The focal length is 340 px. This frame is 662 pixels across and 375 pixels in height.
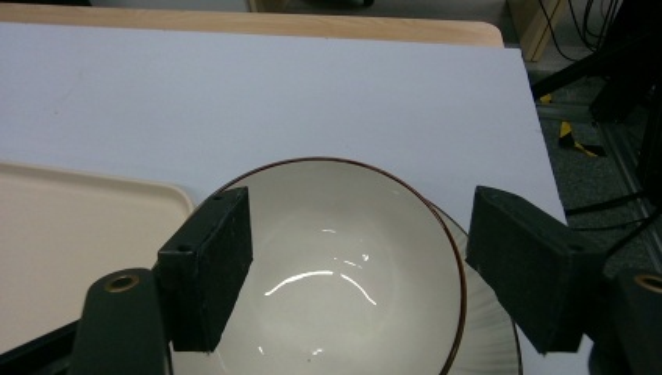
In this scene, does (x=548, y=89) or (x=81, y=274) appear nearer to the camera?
(x=81, y=274)

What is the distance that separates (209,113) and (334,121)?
11.2 centimetres

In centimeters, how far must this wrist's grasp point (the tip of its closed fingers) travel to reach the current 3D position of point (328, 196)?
5.7

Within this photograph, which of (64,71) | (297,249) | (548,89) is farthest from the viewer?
(548,89)

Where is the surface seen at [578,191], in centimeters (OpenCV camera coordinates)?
(83.5, 1.5, 113.4)

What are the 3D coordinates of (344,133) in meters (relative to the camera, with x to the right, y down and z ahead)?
(0.011, -0.043, 0.272)

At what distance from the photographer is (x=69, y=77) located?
1.157 feet

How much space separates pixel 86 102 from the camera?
0.321 m

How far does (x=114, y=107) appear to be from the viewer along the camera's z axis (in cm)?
31.4

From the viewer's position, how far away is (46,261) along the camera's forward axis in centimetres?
21.2

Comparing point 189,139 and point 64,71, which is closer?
point 189,139

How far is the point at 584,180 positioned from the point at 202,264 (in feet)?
4.643

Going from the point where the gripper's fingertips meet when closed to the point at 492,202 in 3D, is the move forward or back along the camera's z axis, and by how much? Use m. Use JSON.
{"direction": "back", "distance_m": 0.022}

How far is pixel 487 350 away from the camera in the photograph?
0.151 meters

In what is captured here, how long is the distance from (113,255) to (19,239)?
0.071m

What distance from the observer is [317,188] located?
16.6 cm

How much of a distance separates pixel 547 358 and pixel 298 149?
20.0 centimetres

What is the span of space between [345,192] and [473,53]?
0.254 metres

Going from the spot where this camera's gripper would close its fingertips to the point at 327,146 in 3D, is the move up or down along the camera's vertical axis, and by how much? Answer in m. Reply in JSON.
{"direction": "up", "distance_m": 0.038}

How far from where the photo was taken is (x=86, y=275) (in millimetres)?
204

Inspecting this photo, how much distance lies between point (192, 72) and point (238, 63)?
0.152 feet

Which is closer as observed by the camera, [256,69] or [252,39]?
[256,69]

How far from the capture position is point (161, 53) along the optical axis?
0.371 meters

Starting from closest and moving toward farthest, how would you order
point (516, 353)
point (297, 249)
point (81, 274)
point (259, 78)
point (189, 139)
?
point (516, 353)
point (297, 249)
point (81, 274)
point (189, 139)
point (259, 78)

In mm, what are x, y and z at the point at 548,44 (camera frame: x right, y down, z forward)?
(856, -559, 1319)

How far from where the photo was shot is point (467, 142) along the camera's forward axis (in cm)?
25.9

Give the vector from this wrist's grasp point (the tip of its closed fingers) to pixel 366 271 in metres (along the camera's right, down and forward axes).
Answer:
(0.010, 0.039, 0.071)
